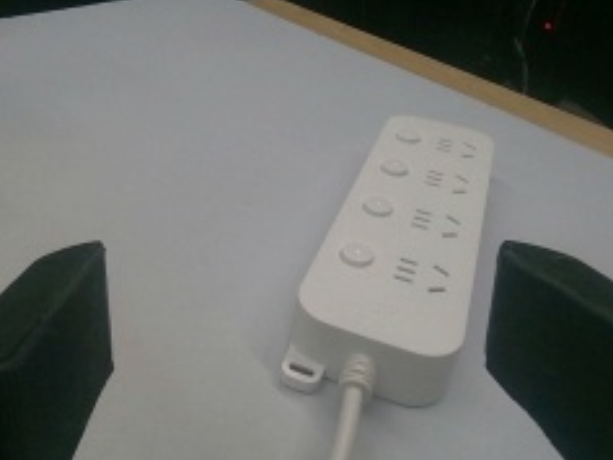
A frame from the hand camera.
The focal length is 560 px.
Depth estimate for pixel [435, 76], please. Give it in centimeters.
Maybe 58.7 cm.
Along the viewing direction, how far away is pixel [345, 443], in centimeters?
It's about 18.9 cm away.
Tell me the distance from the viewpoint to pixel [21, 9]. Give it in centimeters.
Depth: 63.5 cm.
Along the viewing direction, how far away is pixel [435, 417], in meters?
About 0.229 m from the camera.
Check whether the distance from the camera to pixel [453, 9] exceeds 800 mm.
yes
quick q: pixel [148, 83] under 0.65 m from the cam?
yes
